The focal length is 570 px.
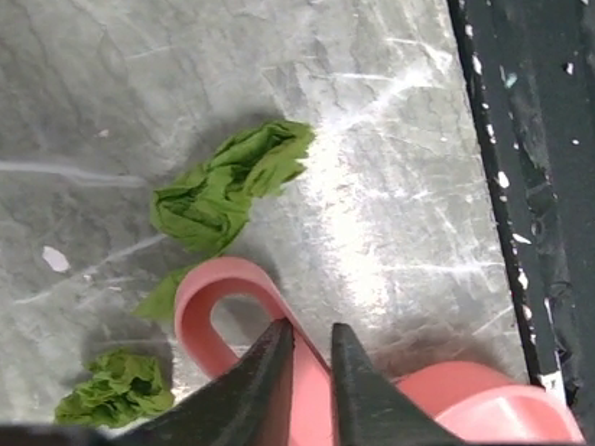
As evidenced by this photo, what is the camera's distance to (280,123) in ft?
0.52

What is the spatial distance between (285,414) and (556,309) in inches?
5.03

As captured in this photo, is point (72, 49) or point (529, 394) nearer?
point (72, 49)

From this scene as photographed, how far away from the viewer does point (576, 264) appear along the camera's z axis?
0.661 feet

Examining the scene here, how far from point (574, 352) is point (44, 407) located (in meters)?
0.19

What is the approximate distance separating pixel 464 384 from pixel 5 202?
15.0 centimetres

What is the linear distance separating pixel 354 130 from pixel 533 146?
6.3 cm

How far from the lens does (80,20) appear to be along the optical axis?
0.15m

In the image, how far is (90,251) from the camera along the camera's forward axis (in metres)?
0.17

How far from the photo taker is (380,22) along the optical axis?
17.0 cm

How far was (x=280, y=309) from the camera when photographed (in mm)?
163

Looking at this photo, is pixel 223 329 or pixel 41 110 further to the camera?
pixel 223 329

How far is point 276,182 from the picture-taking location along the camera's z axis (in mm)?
160

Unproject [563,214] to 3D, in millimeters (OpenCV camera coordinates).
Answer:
(95, -3, 196)

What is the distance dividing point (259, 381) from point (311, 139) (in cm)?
7.9

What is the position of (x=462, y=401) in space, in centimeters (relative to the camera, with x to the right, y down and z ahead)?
(5.4, 5.9, 17.8)

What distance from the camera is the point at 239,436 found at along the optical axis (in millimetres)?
76

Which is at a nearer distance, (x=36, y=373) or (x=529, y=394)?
(x=36, y=373)

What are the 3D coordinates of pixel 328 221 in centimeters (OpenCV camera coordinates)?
(1.0, 0.0, 17.9)

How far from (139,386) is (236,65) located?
3.78 inches

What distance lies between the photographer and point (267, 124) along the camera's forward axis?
15.6 cm
